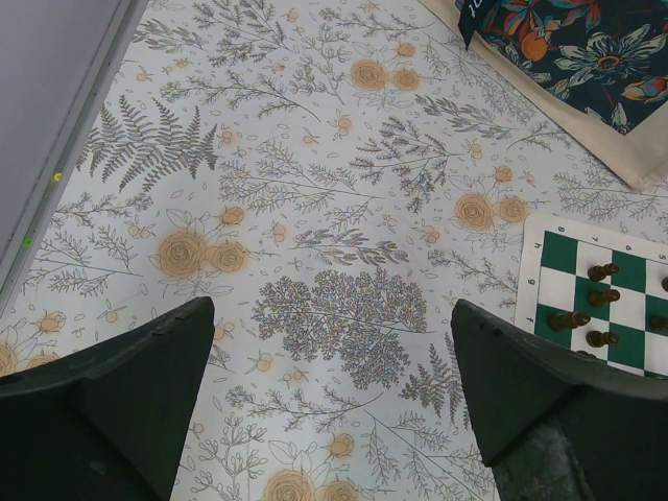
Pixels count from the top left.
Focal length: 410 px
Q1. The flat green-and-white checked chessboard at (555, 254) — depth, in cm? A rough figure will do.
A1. Estimated at 40 centimeters.

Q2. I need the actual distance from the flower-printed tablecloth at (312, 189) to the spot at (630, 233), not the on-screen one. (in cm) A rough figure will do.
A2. About 33 centimeters apart.

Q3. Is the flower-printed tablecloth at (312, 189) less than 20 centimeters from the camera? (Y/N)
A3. N

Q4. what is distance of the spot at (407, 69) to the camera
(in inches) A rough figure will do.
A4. The camera is 17 inches from the spot at (407, 69).

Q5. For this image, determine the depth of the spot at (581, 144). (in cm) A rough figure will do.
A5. Around 44 centimeters.

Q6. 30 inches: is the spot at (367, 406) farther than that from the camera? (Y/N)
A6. N

